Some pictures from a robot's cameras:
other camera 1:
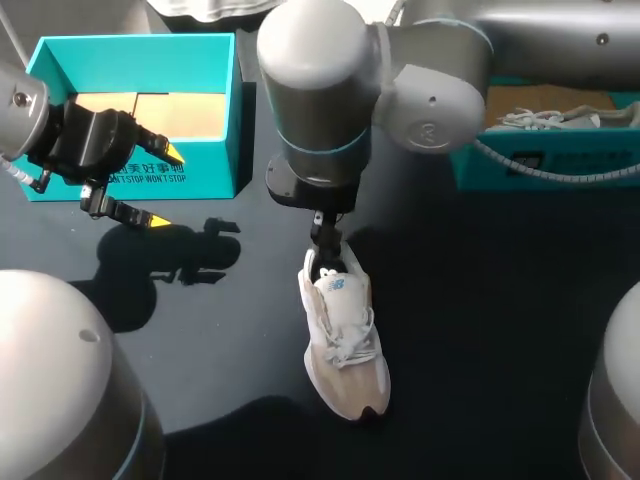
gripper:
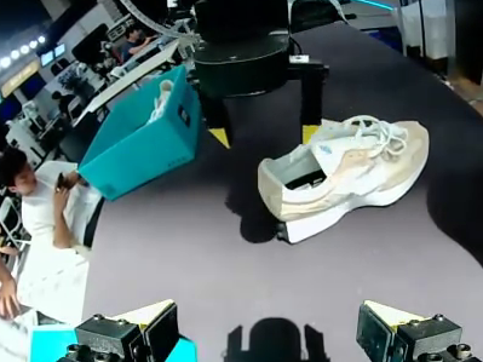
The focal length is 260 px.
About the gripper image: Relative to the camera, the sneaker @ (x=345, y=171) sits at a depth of 11.8 inches.
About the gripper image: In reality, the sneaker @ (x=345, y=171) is 5.4 inches wide.
